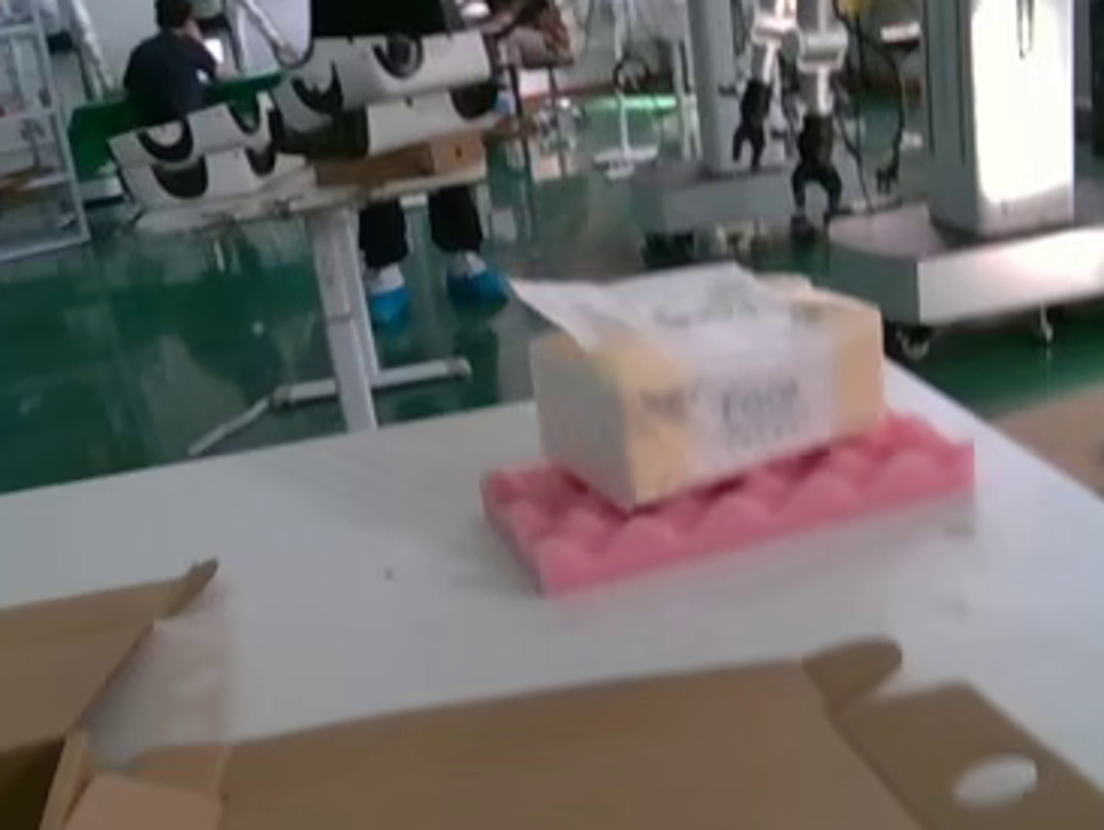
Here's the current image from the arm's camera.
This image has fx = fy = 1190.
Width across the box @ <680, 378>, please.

Around 17.5 centimetres

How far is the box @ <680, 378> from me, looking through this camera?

Around 55.5 centimetres

